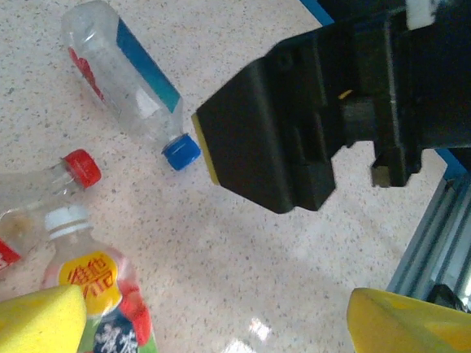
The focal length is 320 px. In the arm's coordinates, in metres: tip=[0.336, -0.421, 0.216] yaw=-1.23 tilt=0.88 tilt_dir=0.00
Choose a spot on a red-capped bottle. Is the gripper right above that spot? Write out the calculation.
Red-capped bottle: at (7, 208)
Going straight down, the gripper lands at: (137, 300)
Gap right in the image ≈ -0.090 m
Gap up in the image ≈ 0.055 m
Image right, in the arm's axes = (cos(yaw), sin(yaw)) = (cos(-1.23), sin(-1.23)) = (0.334, -0.942)
Image up, in the arm's axes = (-sin(yaw), cos(yaw)) = (0.942, 0.334)
Move = gap right × image right + gap up × image up = -0.090 × (0.334, -0.942) + 0.055 × (0.942, 0.334) = (0.022, 0.103) m
Goal = tip + move = (0.336, -0.421) + (0.022, 0.103) = (0.358, -0.318) m
Length of the move = √(0.022² + 0.103²) = 0.105 m
Lined up (within 0.02 m)? 0.105 ≥ 0.02, so no
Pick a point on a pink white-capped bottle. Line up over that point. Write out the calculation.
Pink white-capped bottle: at (101, 310)
Going straight down, the gripper lands at: (137, 300)
Gap right in the image ≈ -0.024 m
Gap up in the image ≈ -0.006 m
Image right, in the arm's axes = (cos(yaw), sin(yaw)) = (cos(-1.23), sin(-1.23)) = (0.334, -0.942)
Image up, in the arm's axes = (-sin(yaw), cos(yaw)) = (0.942, 0.334)
Move = gap right × image right + gap up × image up = -0.024 × (0.334, -0.942) + (-0.006) × (0.942, 0.334) = (-0.014, 0.021) m
Goal = tip + move = (0.336, -0.421) + (-0.014, 0.021) = (0.322, -0.400) m
Length of the move = √((-0.014)² + 0.021²) = 0.025 m
Lined up to begin with (within 0.02 m)? 0.025 ≥ 0.02, so no
